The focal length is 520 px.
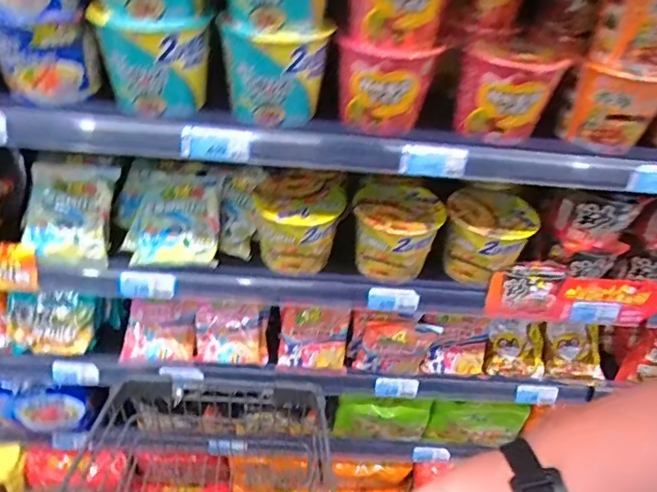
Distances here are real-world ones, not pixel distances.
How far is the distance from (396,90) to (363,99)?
0.134 feet

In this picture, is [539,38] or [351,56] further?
[539,38]

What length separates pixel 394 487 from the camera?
119.3 centimetres

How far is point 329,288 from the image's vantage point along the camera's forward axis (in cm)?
81.3

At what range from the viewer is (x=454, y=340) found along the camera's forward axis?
93.5 centimetres

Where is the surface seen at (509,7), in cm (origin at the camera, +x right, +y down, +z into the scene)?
(22.7, -29.8, 64.9)

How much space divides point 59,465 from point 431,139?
0.993 m

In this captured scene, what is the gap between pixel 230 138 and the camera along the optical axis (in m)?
0.651

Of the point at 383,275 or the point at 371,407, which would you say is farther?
the point at 371,407

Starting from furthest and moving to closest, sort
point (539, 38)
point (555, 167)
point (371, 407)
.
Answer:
point (371, 407)
point (539, 38)
point (555, 167)

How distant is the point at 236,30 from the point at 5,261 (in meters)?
0.489

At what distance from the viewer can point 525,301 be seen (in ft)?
2.684

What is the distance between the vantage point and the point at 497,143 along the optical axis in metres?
0.663

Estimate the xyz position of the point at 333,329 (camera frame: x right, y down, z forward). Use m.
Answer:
(0.009, 0.145, 0.904)

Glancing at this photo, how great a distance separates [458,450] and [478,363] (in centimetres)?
27.5

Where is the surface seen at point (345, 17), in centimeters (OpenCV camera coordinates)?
(2.0, -26.8, 60.9)

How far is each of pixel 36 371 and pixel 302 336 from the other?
1.558ft

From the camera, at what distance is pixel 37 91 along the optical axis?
614 millimetres

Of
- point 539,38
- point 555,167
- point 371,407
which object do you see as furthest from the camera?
point 371,407

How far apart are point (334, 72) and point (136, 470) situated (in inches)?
35.79

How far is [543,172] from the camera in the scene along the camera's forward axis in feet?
2.260

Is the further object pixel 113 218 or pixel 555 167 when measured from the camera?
pixel 113 218

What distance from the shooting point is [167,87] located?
2.047 feet
